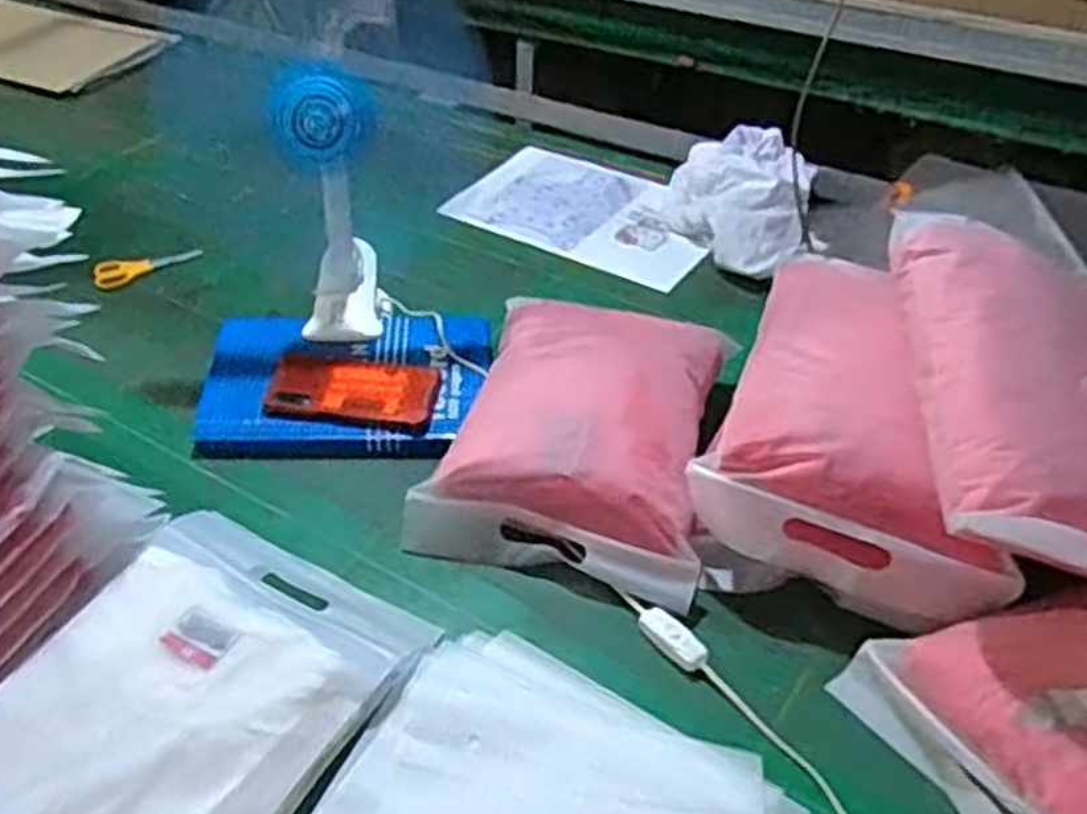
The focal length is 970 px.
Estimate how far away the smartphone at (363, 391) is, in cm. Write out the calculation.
Opposite edges: (270, 384), (437, 399)
True size across the view ≈ 15.9 cm
Size in pixels = sqrt((437 - 270)^2 + (399 - 384)^2) = 168 px
Depth = focal length * true size / size in pixels = 970 * 15.9 / 168 = 91.8 cm
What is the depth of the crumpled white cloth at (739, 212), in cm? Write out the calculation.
Opposite edges: (742, 124), (742, 277)
True size across the view ≈ 17.8 cm
Size in pixels = 277 - 124 = 153 px
Depth = focal length * true size / size in pixels = 970 * 17.8 / 153 = 112.8 cm
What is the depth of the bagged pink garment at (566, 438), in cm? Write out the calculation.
Opposite edges: (403, 501), (701, 567)
True size across the view ≈ 26.6 cm
Size in pixels = sqrt((701 - 403)^2 + (567 - 501)^2) = 305 px
Depth = focal length * true size / size in pixels = 970 * 26.6 / 305 = 84.6 cm
